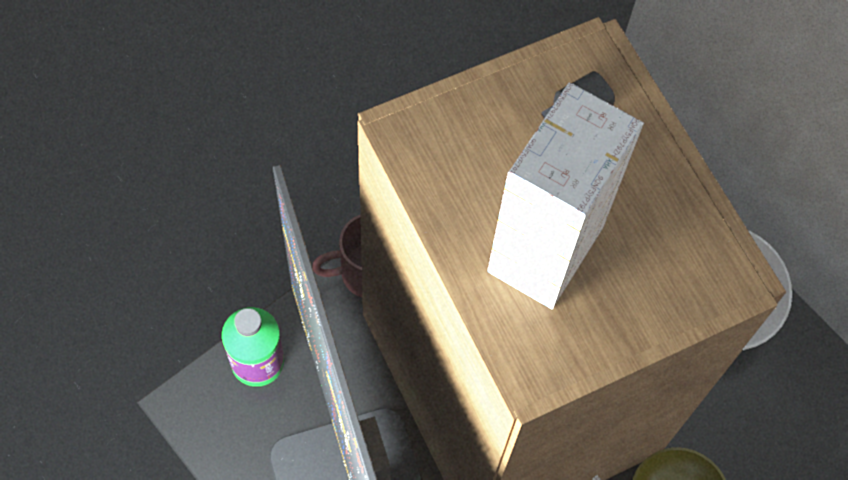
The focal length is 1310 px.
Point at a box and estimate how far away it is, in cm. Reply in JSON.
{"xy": [561, 193], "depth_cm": 96.3}
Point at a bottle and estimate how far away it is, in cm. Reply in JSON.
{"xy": [253, 346], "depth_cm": 152.5}
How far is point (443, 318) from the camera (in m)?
1.20
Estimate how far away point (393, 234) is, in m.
1.26
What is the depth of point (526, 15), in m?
2.92
